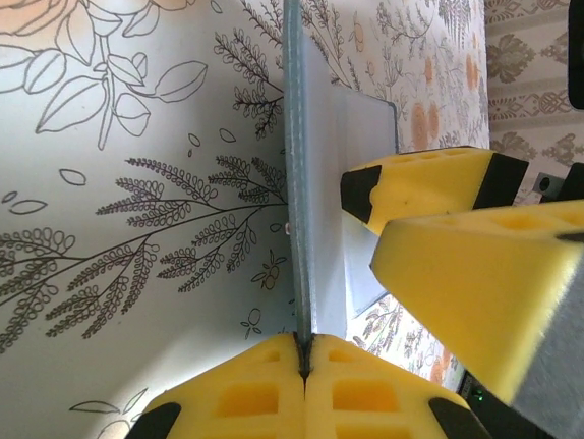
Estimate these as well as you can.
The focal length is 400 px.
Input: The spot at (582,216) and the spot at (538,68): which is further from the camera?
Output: spot at (538,68)
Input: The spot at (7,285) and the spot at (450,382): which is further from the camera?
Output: spot at (450,382)
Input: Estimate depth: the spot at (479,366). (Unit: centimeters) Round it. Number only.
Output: 8
